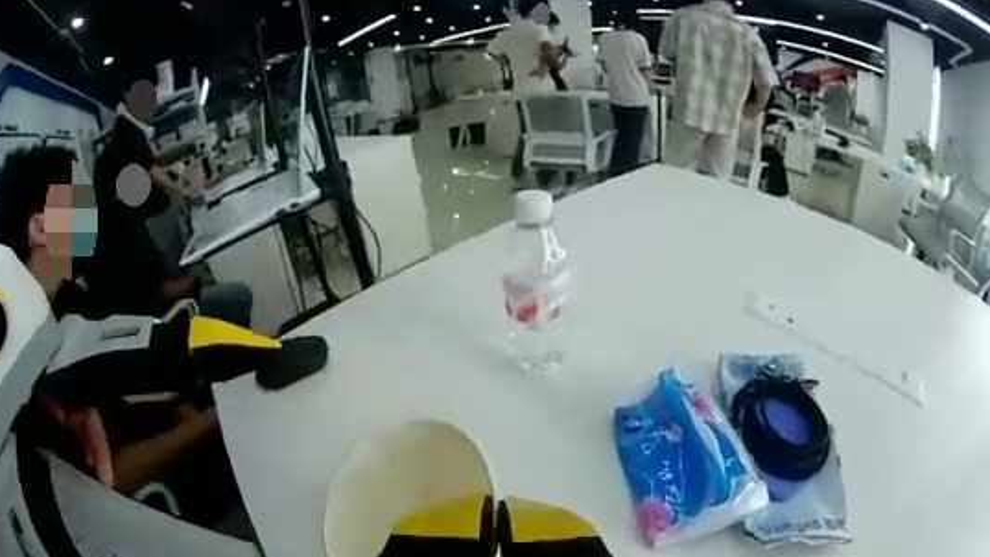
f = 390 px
Query: Suppose a depth-based mist overlay is applied to the picture. Which of the white strip at [391, 17] or the bottle at [535, 279] would be hidden more by the mist?
Result: The white strip.
Query: Quick one: tapping the blue packet at [692, 474] to move it nearer the white strip at [391, 17]. left or right side, as seen in the image?
Result: Right.
Query: Counting pixel rows from the top of the image, which of the white strip at [391, 17] or the bottle at [535, 279] has the lower row index?
Result: The white strip.
Query: Would tapping the blue packet at [692, 474] from the right move it closer to the middle of the image?
Result: Yes.
Query: Suppose one were moved onto the camera's line of sight to the other, both keeping their distances. Which of the white strip at [391, 17] or the bottle at [535, 279] would do the blocking?
Result: The bottle.
